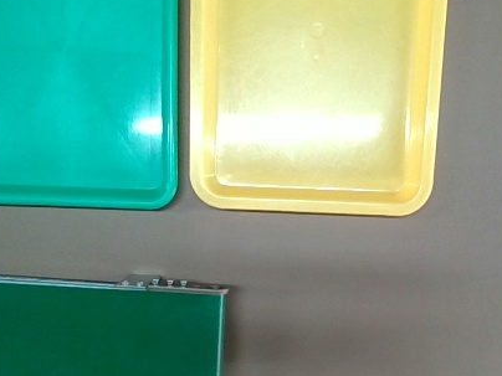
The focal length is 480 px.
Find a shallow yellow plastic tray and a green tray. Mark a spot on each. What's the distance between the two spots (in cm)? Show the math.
Shallow yellow plastic tray: pixel (317, 55), depth: about 52.5 cm
Green tray: pixel (55, 53), depth: about 51.7 cm
Offset across the image: about 28.4 cm
Depth offset = 52.5 - 51.7 = 0.8 cm
Total distance = sqrt(offset across the image^2 + depth offset^2) = sqrt(28.4^2 + 0.8^2) = 28.4 cm
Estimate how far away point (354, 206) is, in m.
0.530
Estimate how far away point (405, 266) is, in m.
0.564
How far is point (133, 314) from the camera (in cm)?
49.5
